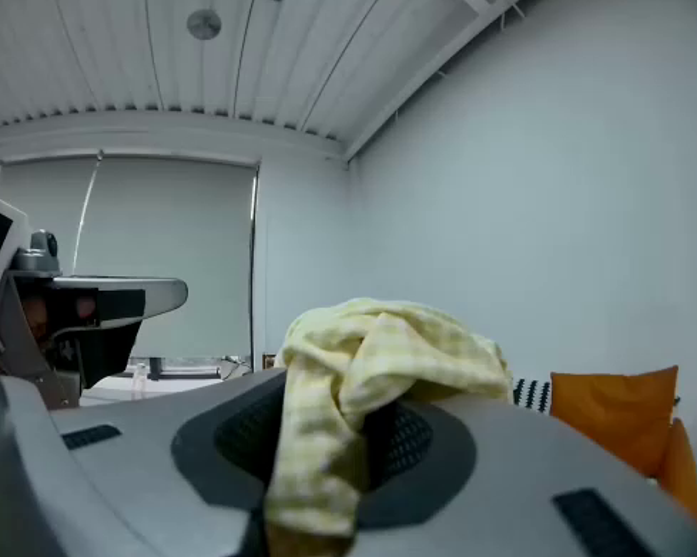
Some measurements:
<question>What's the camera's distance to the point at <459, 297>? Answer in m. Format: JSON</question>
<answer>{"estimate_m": 1.24}</answer>
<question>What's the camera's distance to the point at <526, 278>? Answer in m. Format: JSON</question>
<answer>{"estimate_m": 0.91}</answer>
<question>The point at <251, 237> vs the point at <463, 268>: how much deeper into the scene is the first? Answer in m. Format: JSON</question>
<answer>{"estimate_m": 0.59}</answer>
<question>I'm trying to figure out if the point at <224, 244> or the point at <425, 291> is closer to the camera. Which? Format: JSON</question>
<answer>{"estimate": "point at <425, 291>"}</answer>
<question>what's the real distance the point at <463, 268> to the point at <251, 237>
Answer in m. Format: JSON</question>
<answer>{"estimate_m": 1.70}</answer>
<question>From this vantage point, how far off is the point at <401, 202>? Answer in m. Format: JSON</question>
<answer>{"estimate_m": 1.63}</answer>
